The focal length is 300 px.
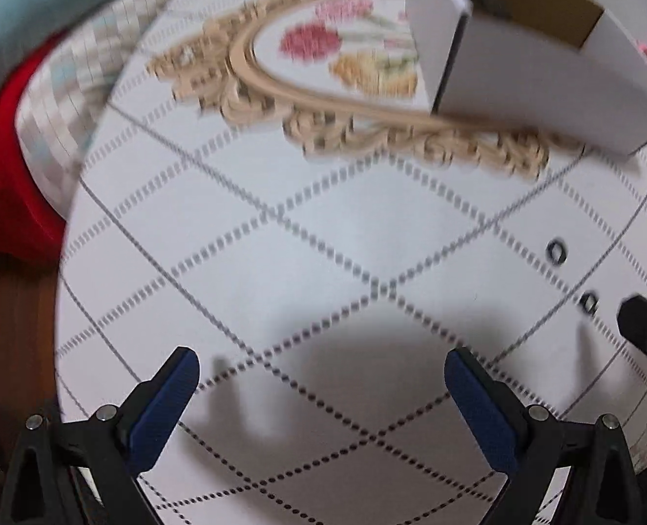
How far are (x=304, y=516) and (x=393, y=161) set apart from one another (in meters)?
0.185

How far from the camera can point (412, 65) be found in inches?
6.05

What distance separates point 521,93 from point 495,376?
143 millimetres

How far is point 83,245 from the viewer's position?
0.483 feet

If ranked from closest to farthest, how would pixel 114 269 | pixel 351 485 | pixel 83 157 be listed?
1. pixel 351 485
2. pixel 114 269
3. pixel 83 157

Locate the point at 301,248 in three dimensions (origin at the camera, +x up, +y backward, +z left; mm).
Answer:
(7, -136, 10)

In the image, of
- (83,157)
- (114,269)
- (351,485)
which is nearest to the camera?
(351,485)

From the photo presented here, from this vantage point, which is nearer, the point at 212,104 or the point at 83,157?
the point at 212,104

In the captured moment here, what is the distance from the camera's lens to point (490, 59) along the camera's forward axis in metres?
0.097

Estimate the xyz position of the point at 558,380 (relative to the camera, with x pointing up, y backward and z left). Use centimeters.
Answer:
(-6.1, -11.1, -12.3)

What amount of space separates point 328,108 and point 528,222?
0.124m

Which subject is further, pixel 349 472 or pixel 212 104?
pixel 212 104

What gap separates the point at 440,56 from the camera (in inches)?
4.48

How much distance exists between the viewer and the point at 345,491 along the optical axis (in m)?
0.111

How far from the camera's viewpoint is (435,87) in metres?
0.131

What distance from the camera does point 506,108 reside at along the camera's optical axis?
0.127 meters

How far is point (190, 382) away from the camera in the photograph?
0.098m

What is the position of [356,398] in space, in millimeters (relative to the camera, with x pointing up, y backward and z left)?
(-59, -121, -15)

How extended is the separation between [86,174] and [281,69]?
155 millimetres

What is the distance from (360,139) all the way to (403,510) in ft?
0.623

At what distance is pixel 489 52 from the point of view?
0.093 meters

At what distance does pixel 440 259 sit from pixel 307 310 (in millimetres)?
64

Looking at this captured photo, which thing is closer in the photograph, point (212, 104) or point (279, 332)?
point (279, 332)
